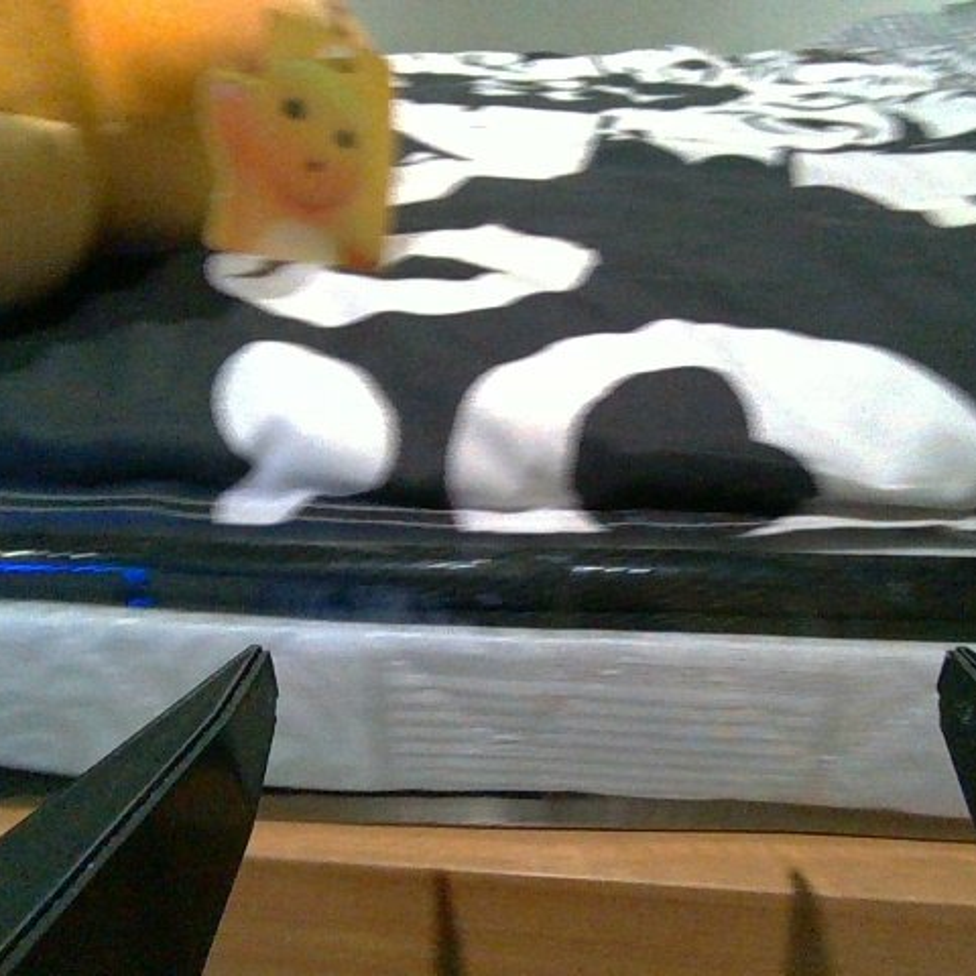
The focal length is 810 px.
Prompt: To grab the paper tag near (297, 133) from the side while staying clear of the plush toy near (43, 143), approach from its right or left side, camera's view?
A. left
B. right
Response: B. right

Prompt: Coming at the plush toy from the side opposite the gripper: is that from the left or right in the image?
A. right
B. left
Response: B. left

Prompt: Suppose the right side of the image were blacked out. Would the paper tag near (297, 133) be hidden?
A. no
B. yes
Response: A. no

